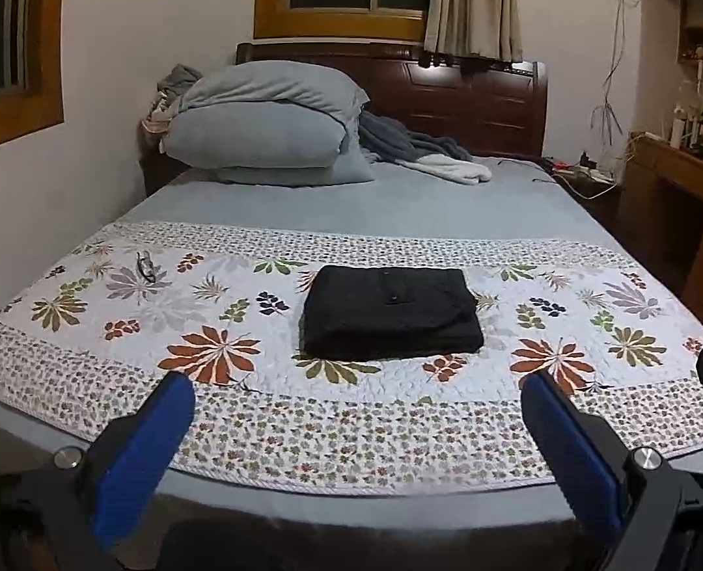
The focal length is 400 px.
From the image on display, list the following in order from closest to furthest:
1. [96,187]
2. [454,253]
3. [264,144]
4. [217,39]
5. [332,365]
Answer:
[332,365] < [454,253] < [264,144] < [96,187] < [217,39]

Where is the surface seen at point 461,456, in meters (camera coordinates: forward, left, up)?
(0.566, -0.171, -0.270)

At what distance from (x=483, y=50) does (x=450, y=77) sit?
28.1 centimetres

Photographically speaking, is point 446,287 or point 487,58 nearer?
point 446,287

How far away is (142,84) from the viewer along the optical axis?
6.529 feet

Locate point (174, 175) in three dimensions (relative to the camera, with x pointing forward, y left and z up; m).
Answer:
(2.155, 1.071, 0.651)

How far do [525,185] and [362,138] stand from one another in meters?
0.860

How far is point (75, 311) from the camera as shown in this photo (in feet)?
2.615

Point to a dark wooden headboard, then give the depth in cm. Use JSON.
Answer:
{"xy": [473, 105], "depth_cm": 218.8}

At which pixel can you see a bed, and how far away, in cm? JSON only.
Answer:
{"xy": [356, 209], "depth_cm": 143.6}

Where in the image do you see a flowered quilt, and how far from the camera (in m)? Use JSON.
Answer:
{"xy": [200, 352], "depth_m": 0.739}

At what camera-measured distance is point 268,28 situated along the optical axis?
215.1 cm

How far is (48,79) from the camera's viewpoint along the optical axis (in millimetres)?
1214

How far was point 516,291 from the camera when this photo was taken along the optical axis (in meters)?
0.983

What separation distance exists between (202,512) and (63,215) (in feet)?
5.672

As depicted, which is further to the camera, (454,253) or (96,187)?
(96,187)

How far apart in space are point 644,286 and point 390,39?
202.5cm

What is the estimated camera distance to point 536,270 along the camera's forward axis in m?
1.081

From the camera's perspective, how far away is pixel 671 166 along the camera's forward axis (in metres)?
1.842

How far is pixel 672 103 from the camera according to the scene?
2.026 m
